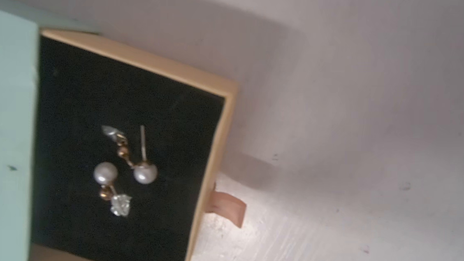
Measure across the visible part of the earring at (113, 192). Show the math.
True size ~ 2.6 cm
Edges: (99, 163), (125, 216)
Size in the image = sqrt((125 - 99)**2 + (216 - 163)**2) = 59 px
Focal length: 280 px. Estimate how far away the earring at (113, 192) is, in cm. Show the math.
Distance = focal length * true size / size in the image = 280 * 2.6 / 59 = 12.3 cm
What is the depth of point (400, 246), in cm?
12.0
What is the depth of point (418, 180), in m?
0.111
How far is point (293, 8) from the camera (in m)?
0.098
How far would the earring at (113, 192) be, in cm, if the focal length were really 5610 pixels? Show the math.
Distance = focal length * true size / size in the image = 5610 * 2.6 / 59 = 247.2 cm
